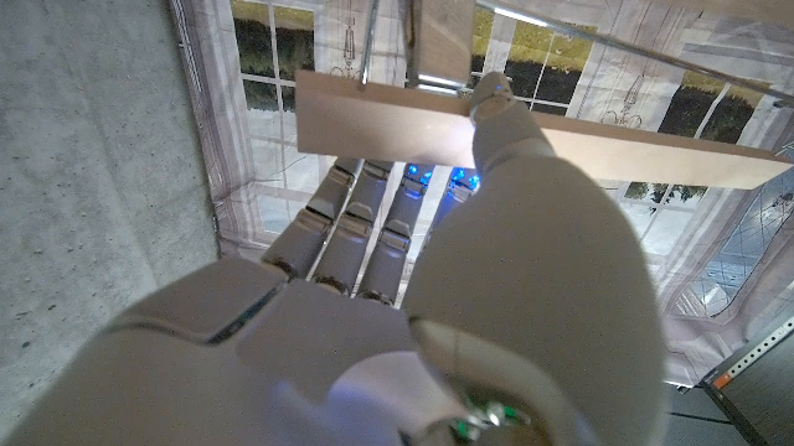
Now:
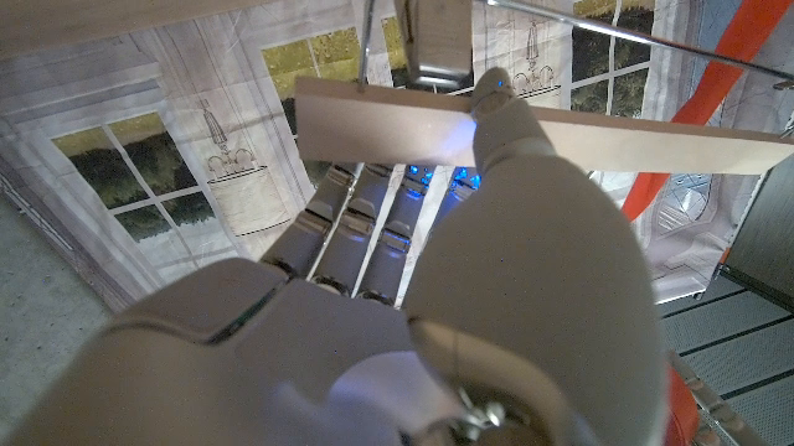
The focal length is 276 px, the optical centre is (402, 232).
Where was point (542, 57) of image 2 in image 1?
[637, 106]
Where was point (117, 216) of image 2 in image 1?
[244, 80]
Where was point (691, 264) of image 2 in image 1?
[689, 356]
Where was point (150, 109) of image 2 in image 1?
[309, 8]
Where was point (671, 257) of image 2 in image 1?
[674, 340]
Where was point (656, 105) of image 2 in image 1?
[720, 195]
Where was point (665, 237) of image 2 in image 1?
[676, 318]
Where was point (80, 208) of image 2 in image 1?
[221, 62]
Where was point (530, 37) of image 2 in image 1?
[634, 84]
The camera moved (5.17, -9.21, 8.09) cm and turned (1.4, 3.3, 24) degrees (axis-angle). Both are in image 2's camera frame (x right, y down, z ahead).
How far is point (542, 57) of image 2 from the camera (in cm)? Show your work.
Match in image 1: (637, 106)
Lens distortion: small, but non-square pixels can throw off triangulation
Depth ≈ 50.3 cm
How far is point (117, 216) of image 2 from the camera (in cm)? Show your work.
Match in image 1: (244, 80)
Lens distortion: small, but non-square pixels can throw off triangulation
Depth ≈ 50.8 cm
